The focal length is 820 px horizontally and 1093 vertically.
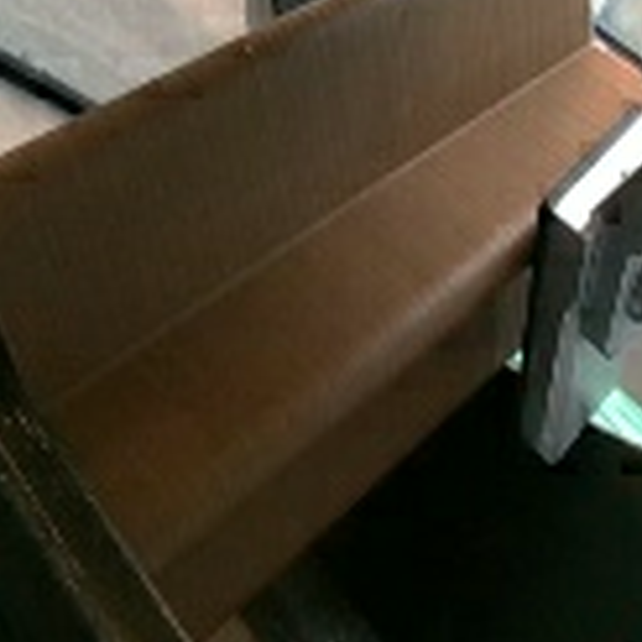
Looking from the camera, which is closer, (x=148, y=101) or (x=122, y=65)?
(x=148, y=101)

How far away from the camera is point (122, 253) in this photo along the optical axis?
100 millimetres

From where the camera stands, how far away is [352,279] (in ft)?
0.364

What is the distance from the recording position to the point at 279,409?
0.326 feet

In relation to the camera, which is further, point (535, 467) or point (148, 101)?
point (535, 467)

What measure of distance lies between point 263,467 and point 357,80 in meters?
0.044

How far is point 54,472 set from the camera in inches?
3.47

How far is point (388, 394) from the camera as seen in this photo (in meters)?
0.113

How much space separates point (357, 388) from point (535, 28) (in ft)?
0.207

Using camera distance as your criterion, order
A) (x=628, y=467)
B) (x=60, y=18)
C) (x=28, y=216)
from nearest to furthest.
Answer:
1. (x=28, y=216)
2. (x=628, y=467)
3. (x=60, y=18)

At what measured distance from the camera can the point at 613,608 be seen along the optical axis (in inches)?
5.47

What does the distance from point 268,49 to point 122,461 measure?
0.143 feet

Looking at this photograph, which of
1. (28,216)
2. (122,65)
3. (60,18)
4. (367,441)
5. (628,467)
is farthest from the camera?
(122,65)

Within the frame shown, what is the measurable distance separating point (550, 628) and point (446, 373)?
5.0cm

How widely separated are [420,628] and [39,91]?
259 millimetres

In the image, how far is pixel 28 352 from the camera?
3.75 inches

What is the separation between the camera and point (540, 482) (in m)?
0.148

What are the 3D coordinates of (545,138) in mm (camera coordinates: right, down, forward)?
(36, -22, 131)

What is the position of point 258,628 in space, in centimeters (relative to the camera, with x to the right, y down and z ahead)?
(-1.1, 4.0, 14.0)

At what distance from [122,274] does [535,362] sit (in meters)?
0.059

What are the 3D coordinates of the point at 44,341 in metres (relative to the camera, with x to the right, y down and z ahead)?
(-0.031, 0.002, 0.096)

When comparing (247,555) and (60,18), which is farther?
(60,18)

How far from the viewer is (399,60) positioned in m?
0.120
